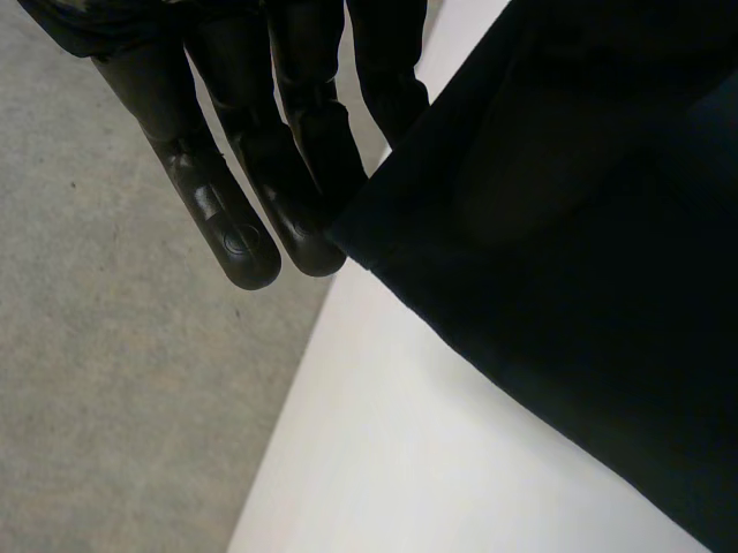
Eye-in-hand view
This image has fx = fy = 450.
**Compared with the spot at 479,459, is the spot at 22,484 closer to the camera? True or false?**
false

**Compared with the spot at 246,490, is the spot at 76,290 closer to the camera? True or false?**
true

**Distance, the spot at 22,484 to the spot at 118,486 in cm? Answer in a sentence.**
It comes to 9.4 cm.

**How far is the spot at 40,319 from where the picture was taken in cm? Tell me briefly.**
Maybe 48.7 cm.

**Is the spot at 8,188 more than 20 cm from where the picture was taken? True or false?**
true

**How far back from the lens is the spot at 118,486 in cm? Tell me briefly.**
Estimated at 53.1 cm.

